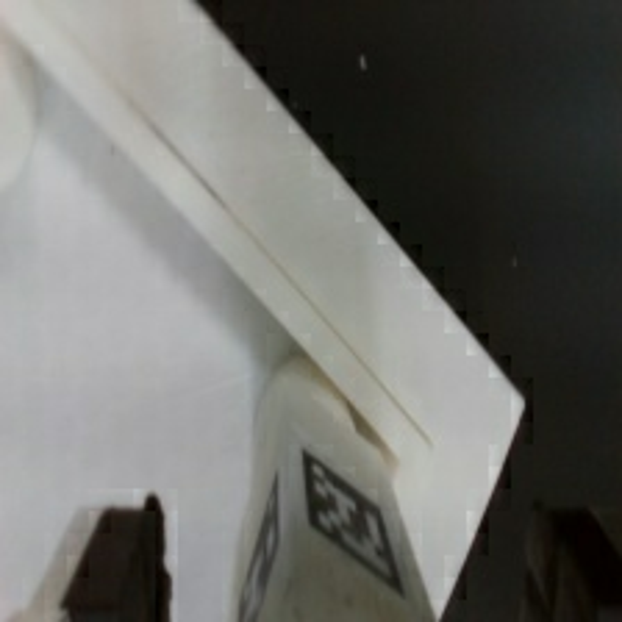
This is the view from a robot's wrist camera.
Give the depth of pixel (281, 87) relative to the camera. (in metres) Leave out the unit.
0.138
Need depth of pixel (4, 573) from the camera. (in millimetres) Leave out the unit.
144
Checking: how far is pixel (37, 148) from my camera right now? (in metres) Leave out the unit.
0.132
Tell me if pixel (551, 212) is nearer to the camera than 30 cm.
yes
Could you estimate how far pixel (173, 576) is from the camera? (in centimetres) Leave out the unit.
15.0
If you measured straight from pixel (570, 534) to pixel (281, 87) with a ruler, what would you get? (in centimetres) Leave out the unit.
10.2
